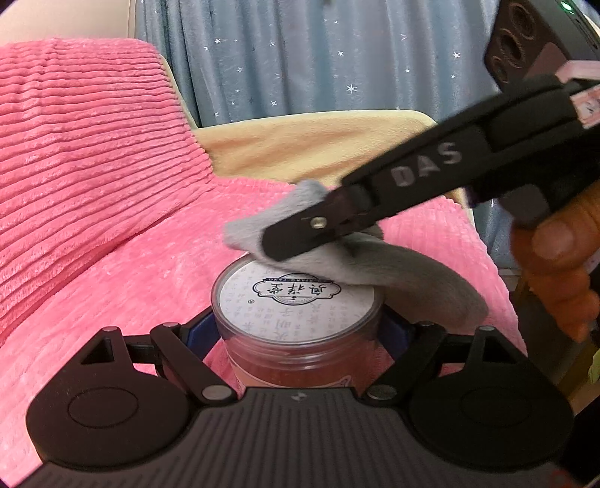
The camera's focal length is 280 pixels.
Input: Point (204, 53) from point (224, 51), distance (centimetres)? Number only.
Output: 8.5
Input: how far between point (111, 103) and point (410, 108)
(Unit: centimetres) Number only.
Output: 68.3
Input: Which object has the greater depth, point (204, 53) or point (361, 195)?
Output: point (204, 53)
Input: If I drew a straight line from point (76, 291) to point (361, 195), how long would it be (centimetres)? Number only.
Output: 35.9
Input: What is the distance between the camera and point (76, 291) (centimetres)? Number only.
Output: 27.0
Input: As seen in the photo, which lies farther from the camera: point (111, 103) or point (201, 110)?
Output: point (201, 110)
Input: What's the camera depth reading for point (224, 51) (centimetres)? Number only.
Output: 62.3
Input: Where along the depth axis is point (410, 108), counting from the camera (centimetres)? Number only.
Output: 63.5
